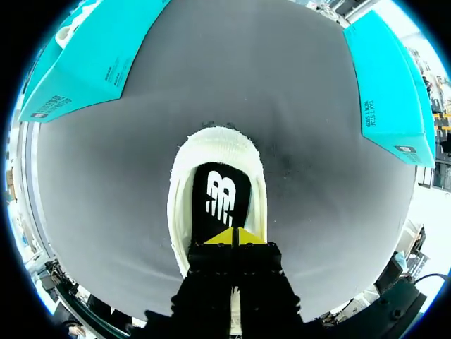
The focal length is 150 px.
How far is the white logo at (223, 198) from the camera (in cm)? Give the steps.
Physical span ≈ 2.1 cm
Opposite edges: (211, 197), (234, 200)
Span in pixels = √((234 − 211)² + (200 − 197)²) = 23 px
Distance = focal length × physical span / span in pixels = 150 × 2.1 / 23 = 13.7 cm
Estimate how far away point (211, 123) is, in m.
0.171
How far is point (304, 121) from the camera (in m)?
0.182
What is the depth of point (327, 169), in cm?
19.7
